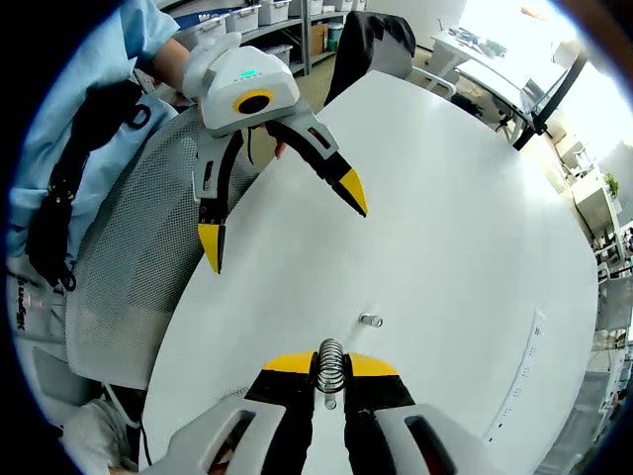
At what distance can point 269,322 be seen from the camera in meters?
0.242

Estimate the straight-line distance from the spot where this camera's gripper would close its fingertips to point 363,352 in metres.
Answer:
0.131

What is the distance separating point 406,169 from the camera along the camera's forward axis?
308mm

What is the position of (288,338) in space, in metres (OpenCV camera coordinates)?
(-0.046, 0.105, 0.237)

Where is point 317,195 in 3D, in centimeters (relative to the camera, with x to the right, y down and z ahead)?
(-1.2, -8.1, 28.9)

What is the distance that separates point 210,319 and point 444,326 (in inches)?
12.49

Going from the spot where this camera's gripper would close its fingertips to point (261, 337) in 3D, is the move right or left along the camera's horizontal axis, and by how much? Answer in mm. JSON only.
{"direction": "left", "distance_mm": 84}

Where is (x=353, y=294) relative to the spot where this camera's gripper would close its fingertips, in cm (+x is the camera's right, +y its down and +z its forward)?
(3.0, -1.0, 12.8)

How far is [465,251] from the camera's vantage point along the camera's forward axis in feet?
0.890

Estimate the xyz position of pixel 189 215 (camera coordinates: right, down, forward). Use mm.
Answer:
(-208, -57, 267)

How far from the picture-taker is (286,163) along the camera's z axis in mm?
305

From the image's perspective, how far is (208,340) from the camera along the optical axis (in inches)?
9.10

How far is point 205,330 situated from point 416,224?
331mm

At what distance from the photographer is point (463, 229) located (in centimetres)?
28.2

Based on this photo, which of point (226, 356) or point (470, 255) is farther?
point (470, 255)

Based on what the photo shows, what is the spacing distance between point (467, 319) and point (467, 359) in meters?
0.063

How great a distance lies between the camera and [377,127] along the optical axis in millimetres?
335

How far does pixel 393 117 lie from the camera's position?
0.347m

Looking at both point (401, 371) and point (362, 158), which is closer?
point (401, 371)

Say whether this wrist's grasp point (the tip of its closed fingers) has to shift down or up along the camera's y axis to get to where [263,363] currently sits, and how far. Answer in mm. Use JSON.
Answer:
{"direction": "down", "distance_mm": 77}

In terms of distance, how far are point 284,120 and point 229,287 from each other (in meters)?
0.209

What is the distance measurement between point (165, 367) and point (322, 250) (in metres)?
0.305

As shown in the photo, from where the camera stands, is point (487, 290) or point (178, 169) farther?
point (487, 290)

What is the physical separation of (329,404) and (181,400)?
0.239 metres

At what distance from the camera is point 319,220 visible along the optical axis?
0.279m
